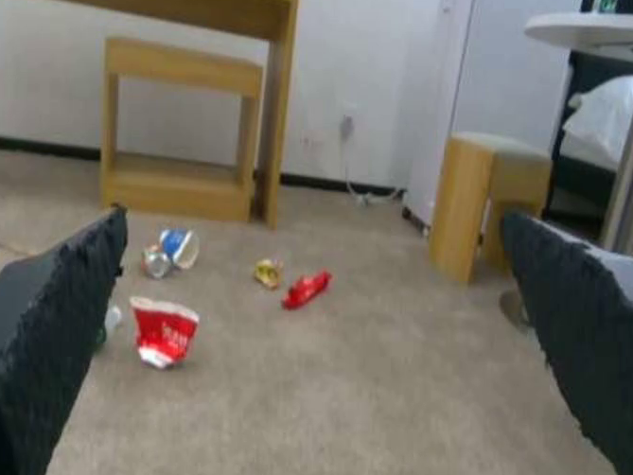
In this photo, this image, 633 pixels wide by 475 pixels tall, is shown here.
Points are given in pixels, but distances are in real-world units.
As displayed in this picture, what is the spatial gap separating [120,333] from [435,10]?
2.077 m

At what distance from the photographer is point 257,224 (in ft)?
5.962

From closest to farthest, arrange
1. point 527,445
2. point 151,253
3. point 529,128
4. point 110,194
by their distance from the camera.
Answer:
point 527,445 → point 151,253 → point 110,194 → point 529,128

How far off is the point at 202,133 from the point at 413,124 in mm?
1145

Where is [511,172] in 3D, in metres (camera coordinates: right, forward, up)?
(0.701, 1.717, 0.178)

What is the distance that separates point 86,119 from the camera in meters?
2.067

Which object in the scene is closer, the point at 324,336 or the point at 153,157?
the point at 324,336

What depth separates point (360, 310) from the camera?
4.565ft

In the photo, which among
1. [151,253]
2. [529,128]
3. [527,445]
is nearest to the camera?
[527,445]

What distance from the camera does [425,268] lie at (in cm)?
179.5

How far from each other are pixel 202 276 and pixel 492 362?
0.837m

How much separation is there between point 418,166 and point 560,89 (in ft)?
2.117

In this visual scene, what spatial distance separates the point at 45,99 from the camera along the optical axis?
1998 millimetres

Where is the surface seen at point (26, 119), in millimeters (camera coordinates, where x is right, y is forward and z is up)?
(-1342, 1991, 410)

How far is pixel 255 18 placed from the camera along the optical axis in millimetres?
1919

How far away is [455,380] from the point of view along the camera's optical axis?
1.179 metres

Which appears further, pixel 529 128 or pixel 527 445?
pixel 529 128

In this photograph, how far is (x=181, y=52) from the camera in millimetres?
1606

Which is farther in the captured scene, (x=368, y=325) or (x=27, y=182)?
(x=27, y=182)

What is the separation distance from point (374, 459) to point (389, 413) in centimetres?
13.8

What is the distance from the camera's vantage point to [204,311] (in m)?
1.189

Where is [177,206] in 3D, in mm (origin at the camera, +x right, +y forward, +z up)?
(-535, 1708, 89)

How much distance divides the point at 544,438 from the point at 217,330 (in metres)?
0.775
